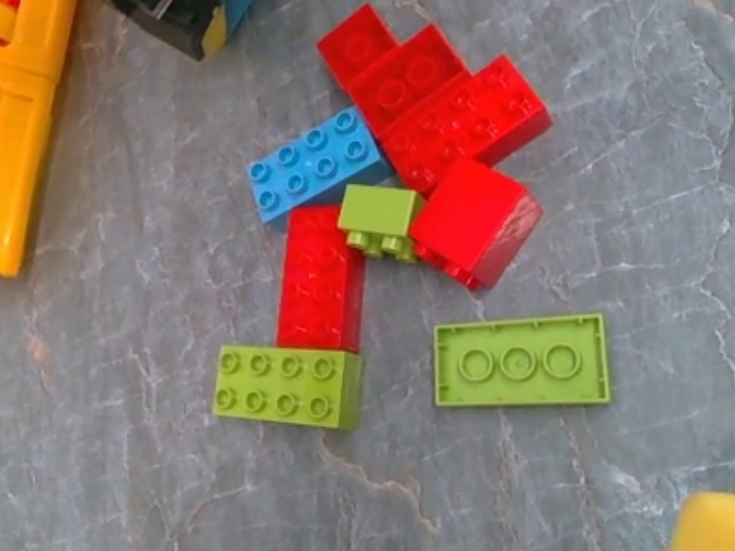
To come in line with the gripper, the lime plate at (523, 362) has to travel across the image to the left.
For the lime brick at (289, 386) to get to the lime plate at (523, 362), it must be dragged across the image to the right.
